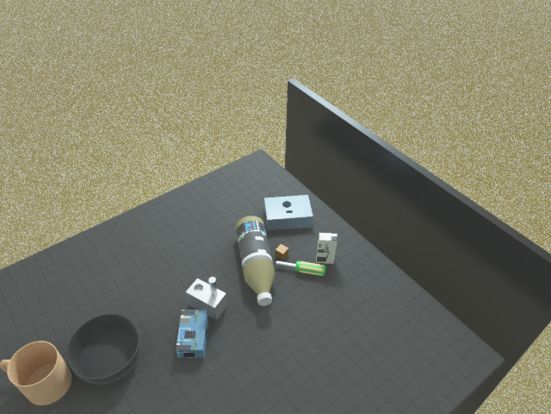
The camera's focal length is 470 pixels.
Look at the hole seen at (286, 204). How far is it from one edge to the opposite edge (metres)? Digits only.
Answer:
0.02
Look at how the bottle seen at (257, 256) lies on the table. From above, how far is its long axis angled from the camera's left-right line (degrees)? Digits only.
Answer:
79
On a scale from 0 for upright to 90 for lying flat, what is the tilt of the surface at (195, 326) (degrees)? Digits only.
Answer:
90
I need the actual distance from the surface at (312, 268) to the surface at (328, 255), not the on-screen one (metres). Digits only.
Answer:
0.05
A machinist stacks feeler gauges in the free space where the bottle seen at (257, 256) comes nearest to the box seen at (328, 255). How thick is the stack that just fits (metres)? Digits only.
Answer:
0.11
